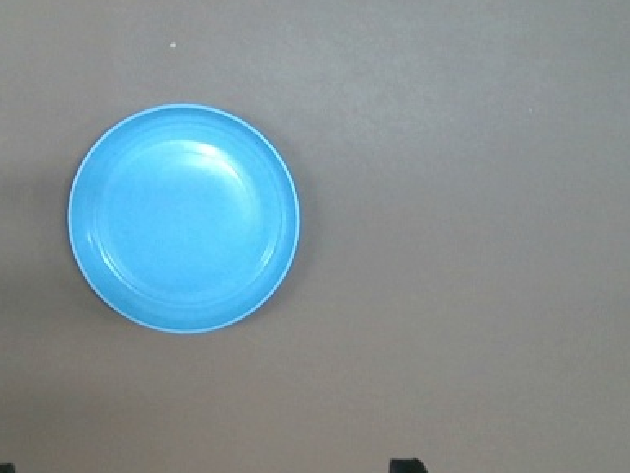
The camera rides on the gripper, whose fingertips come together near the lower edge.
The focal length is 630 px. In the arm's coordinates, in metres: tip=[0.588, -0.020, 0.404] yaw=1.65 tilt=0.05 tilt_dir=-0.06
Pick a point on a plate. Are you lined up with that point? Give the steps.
Plate: pixel (181, 203)
Going straight down, the gripper lands at: (232, 235)
Gap right in the picture ≈ -0.043 m
Gap up in the picture ≈ 0.029 m
Picture right, in the arm's axes = (cos(yaw), sin(yaw)) = (cos(1.65), sin(1.65)) = (-0.079, 0.997)
Picture up, in the arm's axes = (-sin(yaw), cos(yaw)) = (-0.997, -0.079)
Move = gap right * picture right + gap up * picture up = -0.043 * (-0.079, 0.997) + 0.029 * (-0.997, -0.079) = (-0.026, -0.045) m
Goal = tip + move = (0.588, -0.020) + (-0.026, -0.045) = (0.562, -0.065) m
Length of the move = sqrt((-0.026)^2 + (-0.045)^2) = 0.052 m
Lined up (within 0.02 m)? 0.052 >= 0.02, so no
